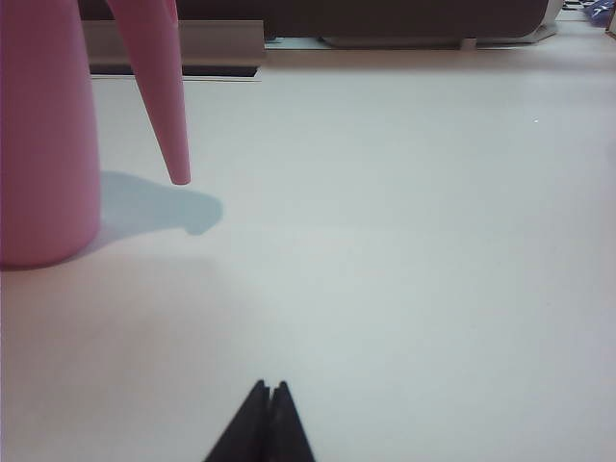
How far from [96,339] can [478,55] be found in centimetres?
65.5

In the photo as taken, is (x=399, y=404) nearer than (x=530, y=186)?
Yes

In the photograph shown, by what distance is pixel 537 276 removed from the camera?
29.0 centimetres

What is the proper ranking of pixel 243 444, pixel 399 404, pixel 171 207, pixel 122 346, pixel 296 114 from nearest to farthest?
pixel 243 444 → pixel 399 404 → pixel 122 346 → pixel 171 207 → pixel 296 114

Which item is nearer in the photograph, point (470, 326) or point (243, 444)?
point (243, 444)

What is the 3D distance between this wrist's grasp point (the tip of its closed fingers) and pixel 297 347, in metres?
0.157

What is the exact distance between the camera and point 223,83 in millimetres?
607

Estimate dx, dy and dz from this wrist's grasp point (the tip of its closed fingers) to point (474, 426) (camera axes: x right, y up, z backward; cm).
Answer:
(8.6, -5.7, -11.5)

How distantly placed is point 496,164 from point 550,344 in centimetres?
20.9

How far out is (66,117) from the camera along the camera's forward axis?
0.262 metres

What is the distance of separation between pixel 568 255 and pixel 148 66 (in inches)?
11.66

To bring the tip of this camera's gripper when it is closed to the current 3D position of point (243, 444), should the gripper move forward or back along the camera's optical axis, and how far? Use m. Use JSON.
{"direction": "back", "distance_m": 0.018}

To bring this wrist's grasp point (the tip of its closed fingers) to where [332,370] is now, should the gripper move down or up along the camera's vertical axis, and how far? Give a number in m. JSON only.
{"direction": "down", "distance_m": 0.039}

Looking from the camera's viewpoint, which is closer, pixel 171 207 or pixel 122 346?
pixel 122 346

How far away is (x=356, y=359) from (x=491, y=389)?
70mm

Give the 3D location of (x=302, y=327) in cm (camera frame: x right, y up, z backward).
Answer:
(-0.6, -5.9, -26.1)

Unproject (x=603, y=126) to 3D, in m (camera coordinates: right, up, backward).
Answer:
(0.310, 0.110, -0.470)

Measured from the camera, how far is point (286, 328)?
262 millimetres

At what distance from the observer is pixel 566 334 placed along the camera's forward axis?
253 mm

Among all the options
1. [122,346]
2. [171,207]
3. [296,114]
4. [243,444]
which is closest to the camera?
[243,444]

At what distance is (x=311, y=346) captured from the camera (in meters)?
0.250

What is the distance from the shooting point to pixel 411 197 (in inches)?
14.54

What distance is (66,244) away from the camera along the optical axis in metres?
0.312

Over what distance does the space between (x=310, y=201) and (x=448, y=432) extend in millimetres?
212

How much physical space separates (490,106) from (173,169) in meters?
0.394

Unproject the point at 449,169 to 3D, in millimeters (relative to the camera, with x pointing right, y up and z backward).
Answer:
(125, 55, -405)

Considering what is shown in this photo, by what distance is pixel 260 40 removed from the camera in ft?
2.220
